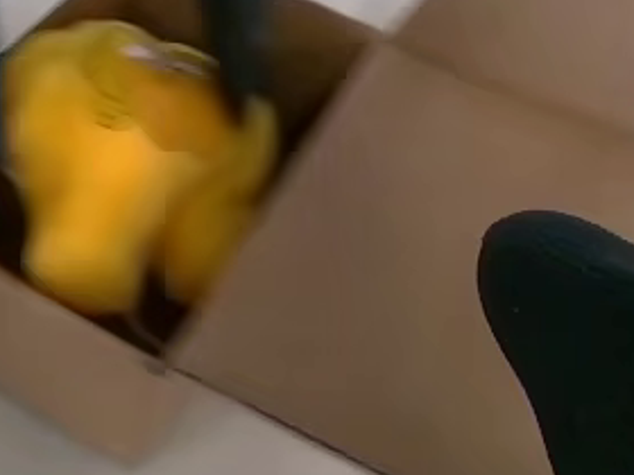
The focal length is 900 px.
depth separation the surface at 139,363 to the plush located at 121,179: 0.029 m
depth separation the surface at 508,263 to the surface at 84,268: 0.116 m
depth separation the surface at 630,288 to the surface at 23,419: 0.159 m
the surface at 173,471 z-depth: 0.240 m
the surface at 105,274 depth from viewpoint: 0.221 m
